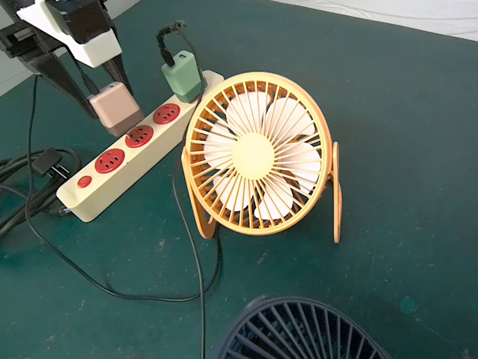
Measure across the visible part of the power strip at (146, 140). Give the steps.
True span ≈ 19.4 cm
Endpoints: (69, 209), (190, 102)
Apparent span = √((190 − 69)² + (209 − 102)²) = 162 px
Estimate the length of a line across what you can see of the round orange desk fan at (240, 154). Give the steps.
True span ≈ 14.1 cm
Endpoints: (183, 153), (338, 158)
Apparent span = √((338 − 183)² + (158 − 153)²) = 155 px
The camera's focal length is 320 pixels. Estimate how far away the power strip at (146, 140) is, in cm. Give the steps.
Distance from the camera = focal length × true span / apparent span = 320 × 19.4 / 162 = 38.3 cm
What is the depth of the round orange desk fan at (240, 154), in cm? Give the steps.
Distance from the camera = focal length × true span / apparent span = 320 × 14.1 / 155 = 29.1 cm
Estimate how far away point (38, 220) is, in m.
0.396
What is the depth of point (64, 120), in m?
0.513
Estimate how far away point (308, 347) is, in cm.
18.3
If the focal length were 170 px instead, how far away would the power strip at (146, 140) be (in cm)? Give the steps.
Distance from the camera = focal length × true span / apparent span = 170 × 19.4 / 162 = 20.4 cm
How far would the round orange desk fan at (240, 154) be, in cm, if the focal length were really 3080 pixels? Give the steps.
Distance from the camera = focal length × true span / apparent span = 3080 × 14.1 / 155 = 280.2 cm
